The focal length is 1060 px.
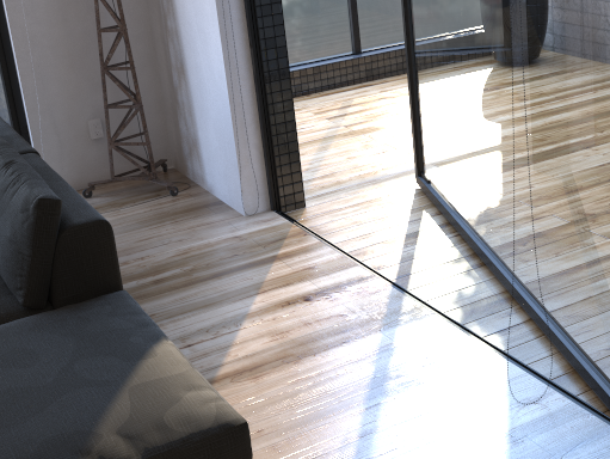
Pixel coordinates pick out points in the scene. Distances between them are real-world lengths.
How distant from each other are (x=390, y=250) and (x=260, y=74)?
1.02 meters

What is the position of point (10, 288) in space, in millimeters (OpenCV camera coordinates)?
(-920, 182, 3461)

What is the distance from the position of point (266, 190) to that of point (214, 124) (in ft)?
1.32

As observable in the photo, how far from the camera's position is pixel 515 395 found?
321 centimetres

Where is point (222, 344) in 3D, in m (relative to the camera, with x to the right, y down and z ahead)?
(-0.28, 0.40, 3.77)

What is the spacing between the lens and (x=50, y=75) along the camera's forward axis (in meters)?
5.39

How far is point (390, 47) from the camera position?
24.5 ft

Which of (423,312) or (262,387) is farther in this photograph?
(423,312)

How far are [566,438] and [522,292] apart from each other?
0.91 meters

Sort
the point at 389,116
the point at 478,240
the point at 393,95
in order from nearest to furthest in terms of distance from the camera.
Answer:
1. the point at 478,240
2. the point at 389,116
3. the point at 393,95

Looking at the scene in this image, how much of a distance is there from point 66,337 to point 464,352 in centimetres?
127

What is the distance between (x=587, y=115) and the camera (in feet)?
9.60

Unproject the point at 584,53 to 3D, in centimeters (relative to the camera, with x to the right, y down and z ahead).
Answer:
(78, -49, 287)

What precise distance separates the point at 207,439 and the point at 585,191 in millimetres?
1294

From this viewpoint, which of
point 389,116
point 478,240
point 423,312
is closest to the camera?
point 423,312

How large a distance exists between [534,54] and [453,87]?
1027mm

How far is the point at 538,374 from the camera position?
11.0ft

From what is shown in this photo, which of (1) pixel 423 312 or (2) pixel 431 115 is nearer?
(1) pixel 423 312

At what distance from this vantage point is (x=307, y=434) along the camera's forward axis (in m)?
3.16

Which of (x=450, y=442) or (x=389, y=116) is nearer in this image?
(x=450, y=442)

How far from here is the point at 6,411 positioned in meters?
2.73

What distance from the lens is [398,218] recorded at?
190 inches

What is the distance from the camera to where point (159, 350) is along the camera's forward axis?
117 inches
